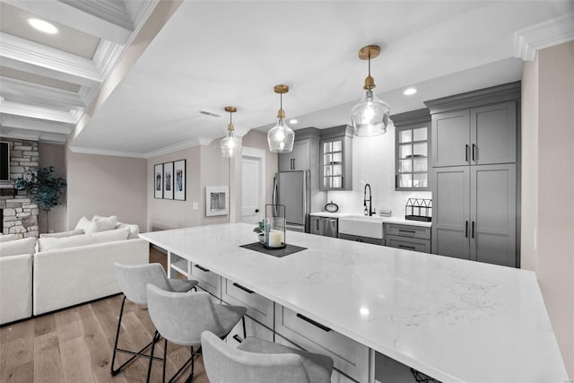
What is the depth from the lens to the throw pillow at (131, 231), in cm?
354.5
